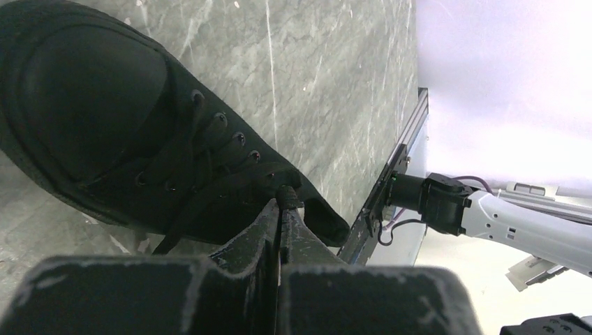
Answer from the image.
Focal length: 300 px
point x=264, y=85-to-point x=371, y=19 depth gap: 15cm.
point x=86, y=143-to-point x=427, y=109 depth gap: 62cm.
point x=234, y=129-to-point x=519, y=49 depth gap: 39cm.
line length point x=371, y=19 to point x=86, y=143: 39cm.
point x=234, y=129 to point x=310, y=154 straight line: 17cm.
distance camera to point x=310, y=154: 33cm.
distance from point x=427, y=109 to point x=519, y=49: 22cm.
